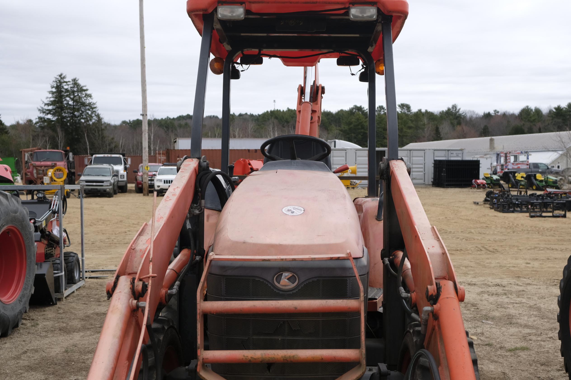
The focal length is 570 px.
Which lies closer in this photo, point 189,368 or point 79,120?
point 189,368

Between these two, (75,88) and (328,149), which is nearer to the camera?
(328,149)

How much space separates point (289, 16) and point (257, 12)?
281 mm

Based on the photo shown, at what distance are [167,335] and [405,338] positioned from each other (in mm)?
1264

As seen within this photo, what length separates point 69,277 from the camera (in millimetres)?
7742

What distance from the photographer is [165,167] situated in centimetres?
2577

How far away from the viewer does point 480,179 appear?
3626 centimetres

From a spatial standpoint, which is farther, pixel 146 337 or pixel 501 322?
pixel 501 322

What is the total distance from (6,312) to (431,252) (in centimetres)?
435

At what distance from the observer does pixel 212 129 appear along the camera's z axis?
62.3m

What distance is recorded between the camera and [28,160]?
26.7 meters

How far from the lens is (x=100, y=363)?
2289 millimetres

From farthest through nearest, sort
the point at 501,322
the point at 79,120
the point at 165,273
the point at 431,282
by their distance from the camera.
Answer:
1. the point at 79,120
2. the point at 501,322
3. the point at 165,273
4. the point at 431,282

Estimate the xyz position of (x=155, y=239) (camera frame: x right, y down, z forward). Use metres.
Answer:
(-0.64, 0.24, 2.80)

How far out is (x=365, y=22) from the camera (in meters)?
3.87

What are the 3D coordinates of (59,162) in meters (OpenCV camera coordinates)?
(-10.22, -1.25, 25.98)

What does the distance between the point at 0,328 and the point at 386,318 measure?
3.87 metres

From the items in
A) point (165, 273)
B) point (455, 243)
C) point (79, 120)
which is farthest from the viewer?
point (79, 120)

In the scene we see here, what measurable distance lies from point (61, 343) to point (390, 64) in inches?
157

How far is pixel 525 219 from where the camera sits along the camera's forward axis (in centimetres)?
1668

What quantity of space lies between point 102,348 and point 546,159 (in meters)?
52.6

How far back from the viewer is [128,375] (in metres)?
2.41

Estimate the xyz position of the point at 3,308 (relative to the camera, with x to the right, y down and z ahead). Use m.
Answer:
(-2.63, 1.11, 5.35)
